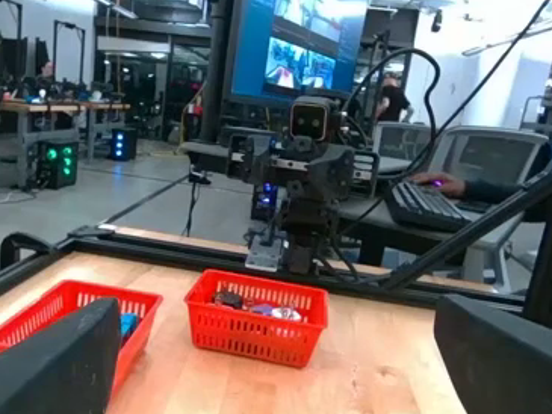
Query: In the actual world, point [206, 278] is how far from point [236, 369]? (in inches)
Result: around 5.5 inches
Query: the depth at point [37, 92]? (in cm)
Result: around 459.4 centimetres
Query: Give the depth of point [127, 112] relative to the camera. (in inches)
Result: around 220.6 inches
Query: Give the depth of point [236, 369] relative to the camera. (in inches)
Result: around 19.7 inches
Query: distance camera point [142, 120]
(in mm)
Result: around 5637 millimetres
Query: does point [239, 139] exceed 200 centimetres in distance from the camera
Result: no
